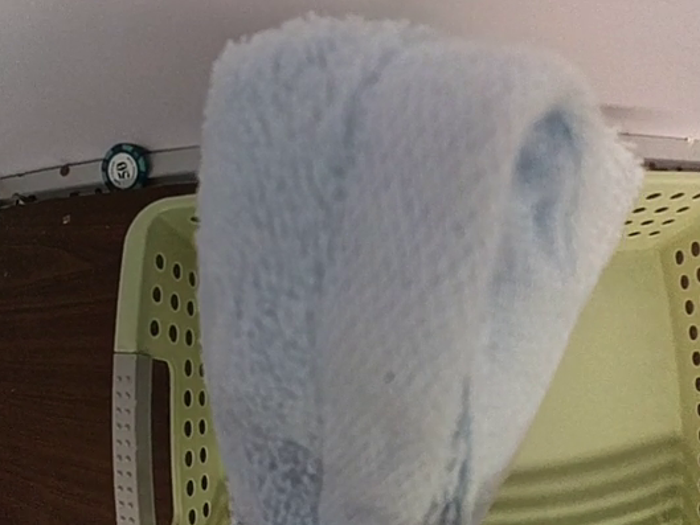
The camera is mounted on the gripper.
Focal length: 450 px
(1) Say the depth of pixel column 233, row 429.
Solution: 65 millimetres
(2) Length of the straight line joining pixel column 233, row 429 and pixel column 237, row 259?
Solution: 27 millimetres
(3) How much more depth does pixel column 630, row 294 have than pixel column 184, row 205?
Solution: 46 millimetres
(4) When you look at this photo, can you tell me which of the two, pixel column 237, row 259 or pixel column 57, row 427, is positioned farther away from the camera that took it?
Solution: pixel column 57, row 427
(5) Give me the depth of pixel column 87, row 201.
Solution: 280 millimetres
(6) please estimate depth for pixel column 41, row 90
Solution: 222 millimetres
